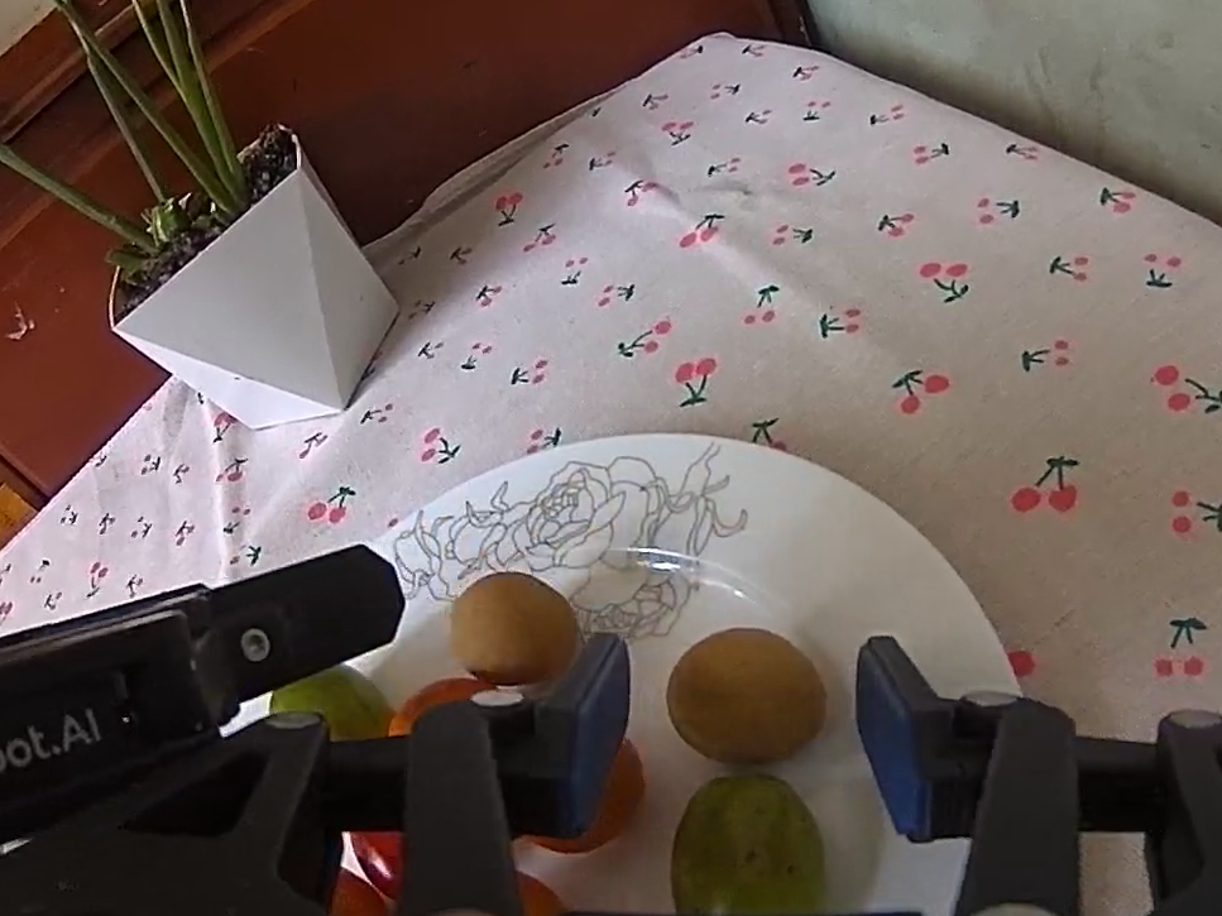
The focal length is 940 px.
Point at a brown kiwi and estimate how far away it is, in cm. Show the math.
Pixel: (746, 695)
Opposite edges: (667, 696), (824, 696)
Span in pixels = 824 − 667 = 157 px
Real span ≈ 3.0 cm
Depth = focal length × real span ÷ span in pixels = 940 × 3.0 ÷ 157 = 18.0 cm
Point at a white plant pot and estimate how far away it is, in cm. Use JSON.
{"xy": [276, 320], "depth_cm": 29.3}
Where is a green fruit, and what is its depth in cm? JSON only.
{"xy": [746, 849], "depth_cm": 14.7}
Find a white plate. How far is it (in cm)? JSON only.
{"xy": [669, 542], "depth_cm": 21.8}
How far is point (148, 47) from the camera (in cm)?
28.4
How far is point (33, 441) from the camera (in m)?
0.347
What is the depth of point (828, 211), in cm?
29.1
